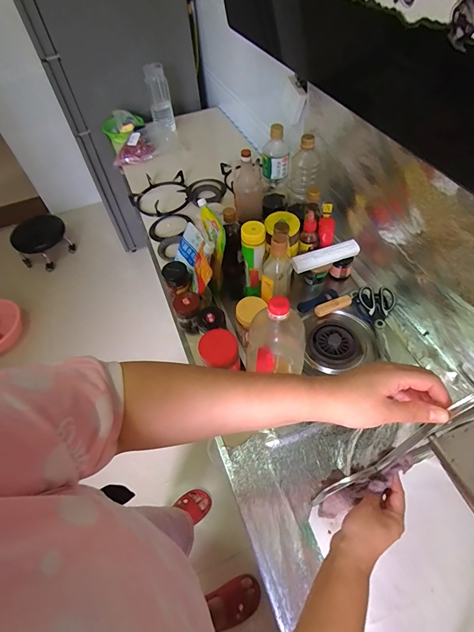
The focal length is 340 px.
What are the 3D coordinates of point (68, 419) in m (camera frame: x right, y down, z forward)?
(-0.144, 0.088, 0.286)

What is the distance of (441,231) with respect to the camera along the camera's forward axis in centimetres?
64.1

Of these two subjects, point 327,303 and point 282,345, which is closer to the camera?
point 282,345

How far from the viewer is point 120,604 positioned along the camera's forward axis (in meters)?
0.24

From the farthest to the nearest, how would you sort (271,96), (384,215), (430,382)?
(271,96), (384,215), (430,382)

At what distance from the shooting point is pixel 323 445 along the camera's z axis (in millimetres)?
663

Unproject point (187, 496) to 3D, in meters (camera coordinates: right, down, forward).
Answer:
(-0.187, 0.676, 1.257)

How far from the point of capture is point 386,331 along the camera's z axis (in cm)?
79.0

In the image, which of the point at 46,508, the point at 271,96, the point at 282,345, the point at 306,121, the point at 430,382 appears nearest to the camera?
the point at 46,508

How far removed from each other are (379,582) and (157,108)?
1.55m

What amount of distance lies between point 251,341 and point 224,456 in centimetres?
24.5

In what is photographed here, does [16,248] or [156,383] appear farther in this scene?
[16,248]

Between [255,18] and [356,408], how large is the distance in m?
1.39

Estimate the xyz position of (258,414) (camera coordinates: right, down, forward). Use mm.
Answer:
(22, 100, 343)

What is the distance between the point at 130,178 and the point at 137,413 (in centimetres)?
125.2

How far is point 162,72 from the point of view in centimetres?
128.9

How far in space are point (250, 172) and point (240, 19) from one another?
61.5 cm

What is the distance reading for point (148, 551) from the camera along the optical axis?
30.1 centimetres

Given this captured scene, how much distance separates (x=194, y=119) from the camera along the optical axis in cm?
142.9

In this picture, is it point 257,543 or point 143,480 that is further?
point 143,480

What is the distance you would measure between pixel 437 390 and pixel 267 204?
2.900 ft

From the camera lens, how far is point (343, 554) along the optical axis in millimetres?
397

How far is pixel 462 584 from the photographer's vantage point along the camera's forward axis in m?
0.50
